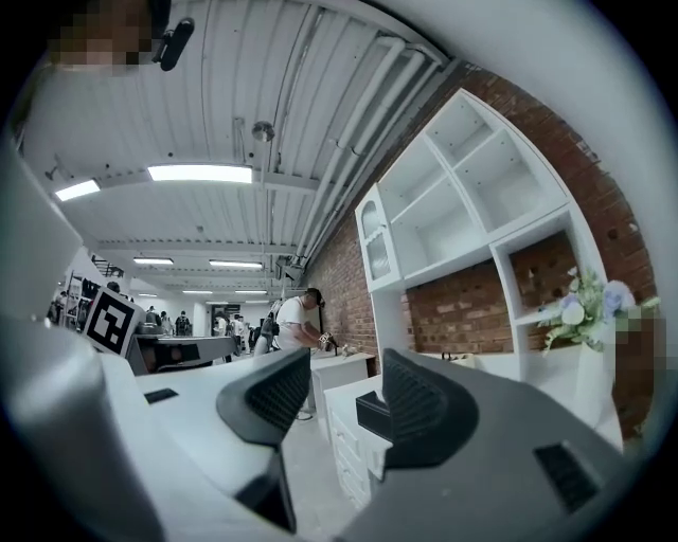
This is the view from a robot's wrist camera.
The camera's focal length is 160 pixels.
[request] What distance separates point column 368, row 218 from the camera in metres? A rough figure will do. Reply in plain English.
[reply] Approximately 1.0 metres.
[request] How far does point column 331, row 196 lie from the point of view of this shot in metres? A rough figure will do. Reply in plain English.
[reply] Point column 331, row 196 sits about 1.8 metres away.
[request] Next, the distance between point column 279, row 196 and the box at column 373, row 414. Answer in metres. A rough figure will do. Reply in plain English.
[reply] Somewhere around 2.5 metres.
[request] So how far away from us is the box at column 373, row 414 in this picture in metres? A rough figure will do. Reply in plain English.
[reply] I'd estimate 0.3 metres.
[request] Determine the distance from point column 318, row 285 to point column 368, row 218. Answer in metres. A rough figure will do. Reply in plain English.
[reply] It's about 2.3 metres.
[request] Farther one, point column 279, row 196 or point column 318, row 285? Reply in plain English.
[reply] Point column 318, row 285 is the farther one.
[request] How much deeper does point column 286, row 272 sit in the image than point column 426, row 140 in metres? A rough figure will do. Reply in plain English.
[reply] Point column 286, row 272 is 3.1 metres farther back.
